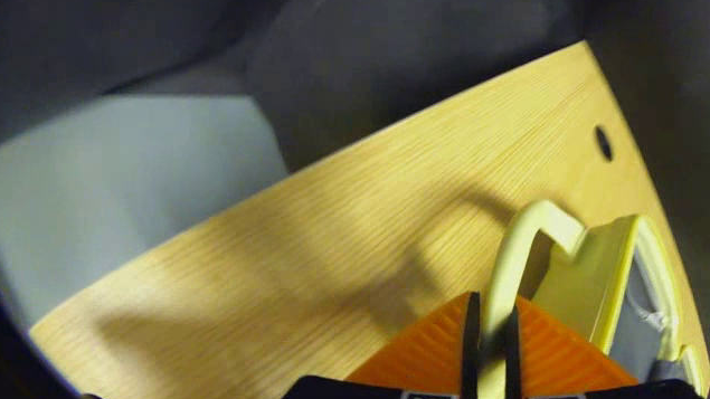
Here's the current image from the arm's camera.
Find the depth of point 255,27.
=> ~61.5 cm
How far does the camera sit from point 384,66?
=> ~57.5 cm
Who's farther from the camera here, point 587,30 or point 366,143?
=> Point 587,30
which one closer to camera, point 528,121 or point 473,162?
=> Point 473,162
